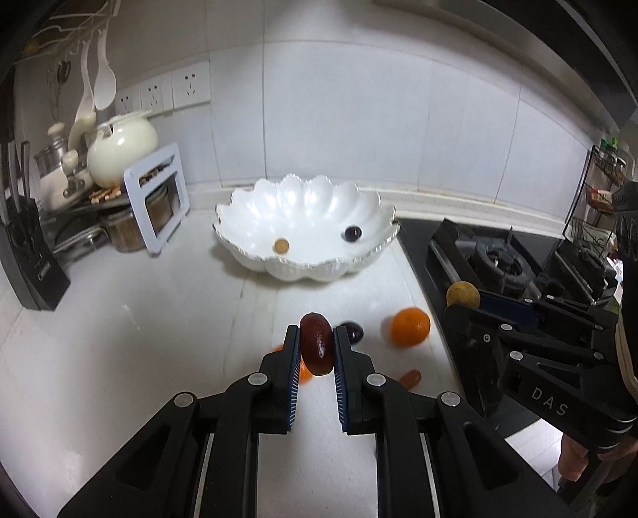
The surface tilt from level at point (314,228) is 3°.
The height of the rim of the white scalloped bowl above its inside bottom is 6.2 cm.
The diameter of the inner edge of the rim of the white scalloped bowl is 26.9 cm.
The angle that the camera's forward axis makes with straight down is 52°.
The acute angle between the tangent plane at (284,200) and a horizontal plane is 46°.
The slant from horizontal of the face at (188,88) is 90°.
